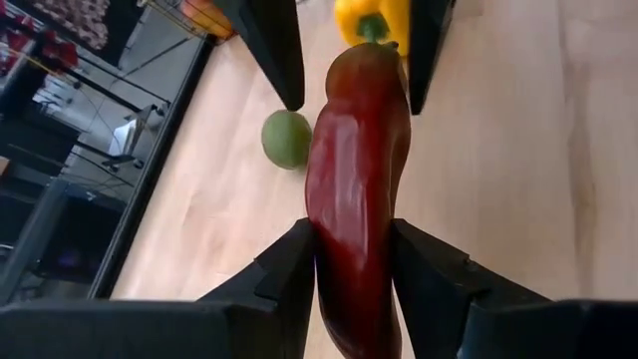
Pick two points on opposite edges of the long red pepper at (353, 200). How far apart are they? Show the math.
Physical size ≈ 2.7 cm
Edge pixels: (306, 198), (393, 202)
Size in pixels = √((393 − 306)² + (202 − 198)²) = 87 px
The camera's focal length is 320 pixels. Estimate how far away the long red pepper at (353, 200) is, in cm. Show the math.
Distance from the camera = focal length × physical size / size in pixels = 320 × 2.7 / 87 = 9.9 cm
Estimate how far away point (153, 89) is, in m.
3.47
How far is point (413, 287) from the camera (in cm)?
8.3
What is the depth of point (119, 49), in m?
4.74
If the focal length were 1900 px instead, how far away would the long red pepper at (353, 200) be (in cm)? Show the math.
Distance from the camera = focal length × physical size / size in pixels = 1900 × 2.7 / 87 = 59.0 cm
